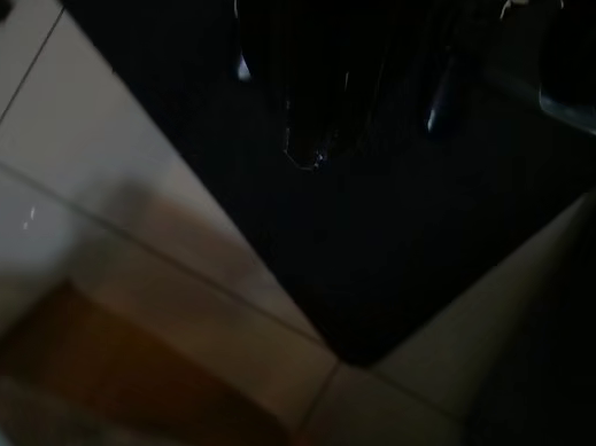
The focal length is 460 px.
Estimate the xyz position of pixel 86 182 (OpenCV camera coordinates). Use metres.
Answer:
(-0.285, -0.054, 0.595)

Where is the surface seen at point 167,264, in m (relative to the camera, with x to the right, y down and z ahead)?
(-0.182, 0.057, 0.622)

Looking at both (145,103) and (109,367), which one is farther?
(145,103)

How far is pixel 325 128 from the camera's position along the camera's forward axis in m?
0.083

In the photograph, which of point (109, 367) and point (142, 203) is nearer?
point (109, 367)

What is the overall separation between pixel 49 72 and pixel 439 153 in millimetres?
531

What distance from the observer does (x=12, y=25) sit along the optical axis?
55.1 cm

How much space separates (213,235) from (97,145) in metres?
0.197

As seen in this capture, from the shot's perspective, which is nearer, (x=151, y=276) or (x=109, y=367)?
(x=109, y=367)

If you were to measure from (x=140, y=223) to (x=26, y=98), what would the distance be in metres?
0.218

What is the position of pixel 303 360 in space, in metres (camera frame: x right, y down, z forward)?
(0.008, 0.201, 0.664)

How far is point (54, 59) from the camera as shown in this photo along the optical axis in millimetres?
567

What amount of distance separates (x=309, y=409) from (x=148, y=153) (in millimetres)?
438

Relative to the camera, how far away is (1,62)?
55.6cm

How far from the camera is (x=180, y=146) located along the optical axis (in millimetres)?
604

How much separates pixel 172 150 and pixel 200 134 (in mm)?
43

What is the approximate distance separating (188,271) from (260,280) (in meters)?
0.100

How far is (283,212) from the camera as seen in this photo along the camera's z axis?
2.078 feet

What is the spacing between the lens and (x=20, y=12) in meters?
0.550

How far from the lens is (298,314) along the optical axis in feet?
2.150

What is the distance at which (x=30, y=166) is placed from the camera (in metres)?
0.584
